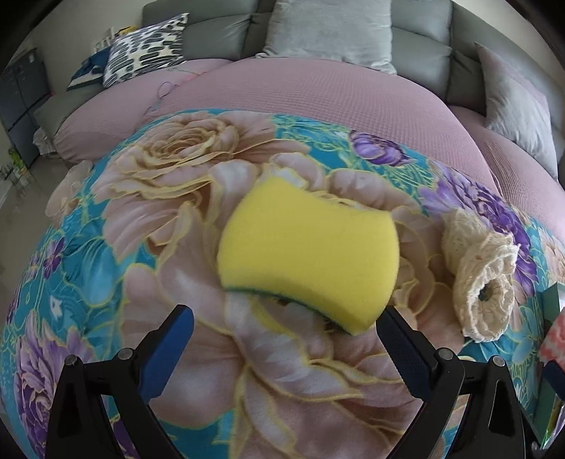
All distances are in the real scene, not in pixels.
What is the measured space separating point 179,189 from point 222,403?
0.540 ft

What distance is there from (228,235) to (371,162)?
0.17m

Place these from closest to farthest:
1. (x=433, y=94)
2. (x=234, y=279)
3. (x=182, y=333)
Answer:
(x=182, y=333)
(x=234, y=279)
(x=433, y=94)

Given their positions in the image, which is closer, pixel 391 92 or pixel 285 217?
pixel 285 217

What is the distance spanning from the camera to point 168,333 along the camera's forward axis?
0.08 m

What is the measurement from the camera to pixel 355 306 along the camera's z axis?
98 mm

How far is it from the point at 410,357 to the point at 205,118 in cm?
31.9

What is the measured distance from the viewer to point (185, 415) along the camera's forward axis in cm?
8.5

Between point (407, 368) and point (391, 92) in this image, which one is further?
point (391, 92)

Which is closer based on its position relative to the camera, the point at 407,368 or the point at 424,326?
the point at 407,368

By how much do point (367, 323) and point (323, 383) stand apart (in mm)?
44

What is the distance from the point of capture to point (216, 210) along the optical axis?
0.16m

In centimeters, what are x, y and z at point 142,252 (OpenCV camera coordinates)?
(-10.3, 1.5, 13.8)

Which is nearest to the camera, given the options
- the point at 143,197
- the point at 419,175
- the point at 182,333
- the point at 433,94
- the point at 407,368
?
the point at 407,368

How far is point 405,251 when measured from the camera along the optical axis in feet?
0.49

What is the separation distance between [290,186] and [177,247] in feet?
0.29

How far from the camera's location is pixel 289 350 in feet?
0.36

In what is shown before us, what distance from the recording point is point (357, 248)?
0.12 metres

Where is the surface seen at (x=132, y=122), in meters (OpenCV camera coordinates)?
(-0.373, -0.275, 0.413)

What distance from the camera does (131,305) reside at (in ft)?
0.39

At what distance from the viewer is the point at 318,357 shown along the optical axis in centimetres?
10.9

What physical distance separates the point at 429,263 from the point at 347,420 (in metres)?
0.13

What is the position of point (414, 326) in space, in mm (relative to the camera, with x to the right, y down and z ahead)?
(86, 61, 115)
